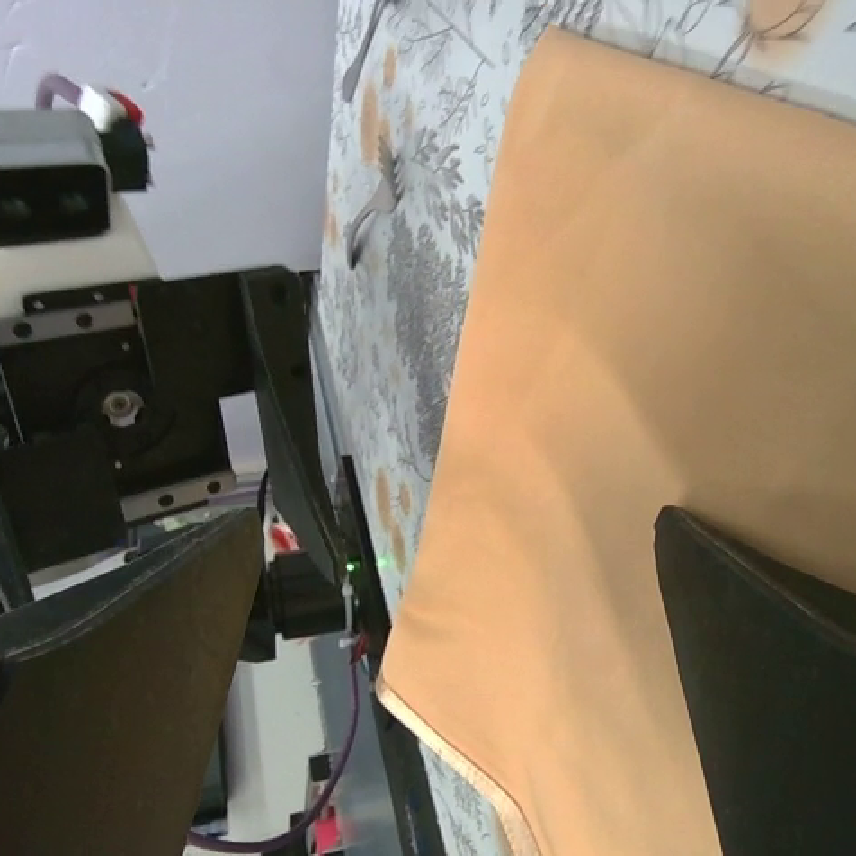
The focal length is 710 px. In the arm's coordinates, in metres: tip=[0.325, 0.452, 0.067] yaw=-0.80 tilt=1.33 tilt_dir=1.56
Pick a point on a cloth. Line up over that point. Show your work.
Cloth: pixel (752, 312)
Spot straight below the gripper: (637, 507)
Offset right in the image ≈ 0.035 m
Offset up in the image ≈ 0.044 m
Image right, in the arm's axes = (cos(yaw), sin(yaw)) = (cos(-0.80), sin(-0.80)) = (0.697, -0.717)
Image up, in the arm's axes = (-sin(yaw), cos(yaw)) = (0.717, 0.697)
Move = offset right × image right + offset up × image up = 0.035 × (0.697, -0.717) + 0.044 × (0.717, 0.697) = (0.056, 0.006) m
New position = tip + move = (0.325, 0.452) + (0.056, 0.006) = (0.381, 0.458) m
Distance to move = √(0.056² + 0.006²) = 0.056 m
Lined up before moving (within 0.02 m)? 0.056 ≥ 0.02, so no
